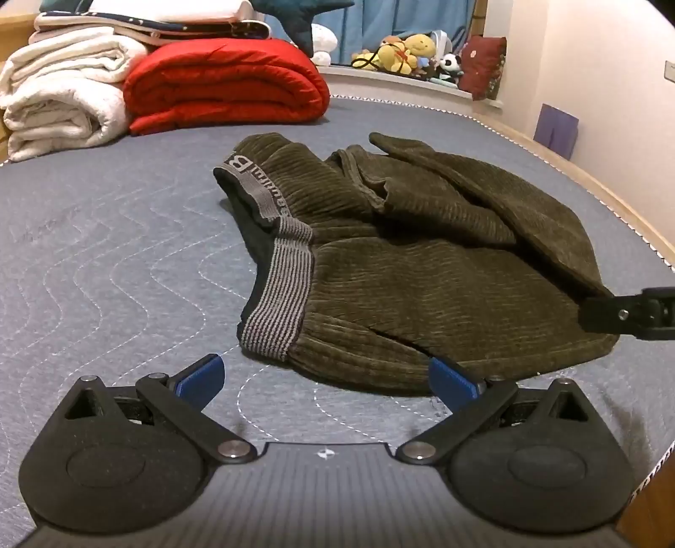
- So how far away from us is point (243,419) in this picture, in inches? Just the number.
= 8
- So how far away from us is point (127,155) in this picture, in inches? Just the number.
= 23
- So how far away from us is point (455,102) in this picture, in inches? Just the number.
= 52
- So how far away from us is point (87,210) in this picture, in inches? Just the number.
= 15
- So how far away from us is point (552,188) in this picture, in inches? Just the number.
= 27
- So how far away from us is point (183,312) in this picture, in inches? Just the number.
= 11
- For this image, determine the depth of point (489,291). In inches, please. Just the number.
= 12
- Q: distance between point (87,210) and point (552,188), in inches? Just the number.
= 42
